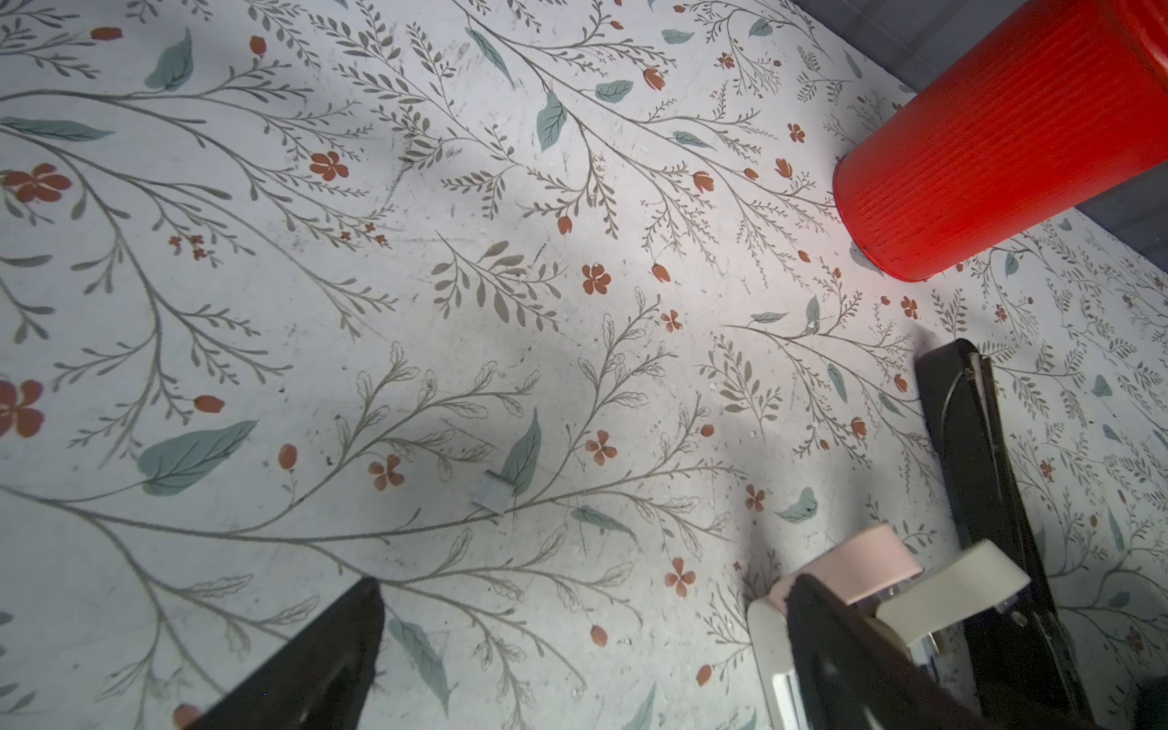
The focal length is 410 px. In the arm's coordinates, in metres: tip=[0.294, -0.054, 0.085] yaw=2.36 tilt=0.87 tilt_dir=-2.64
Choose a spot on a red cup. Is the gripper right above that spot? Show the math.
Red cup: pixel (1040, 123)
Going straight down, the gripper lands at: (520, 573)
Error right in the image: about 0.228 m
Error up in the image: about 0.188 m
Image right, in the arm's axes = (cos(yaw), sin(yaw)) = (cos(2.36), sin(2.36)) = (-0.710, 0.704)
Image up, in the arm's axes = (-sin(yaw), cos(yaw)) = (-0.704, -0.710)
Move = error right * image right + error up * image up = 0.228 * (-0.710, 0.704) + 0.188 * (-0.704, -0.710) = (-0.294, 0.027) m
New position = tip + move = (0.294, -0.054) + (-0.294, 0.027) = (0.000, -0.027) m
Length of the move = sqrt((-0.294)^2 + 0.027^2) = 0.295 m
Lined up (within 0.02 m)? 0.295 >= 0.02, so no
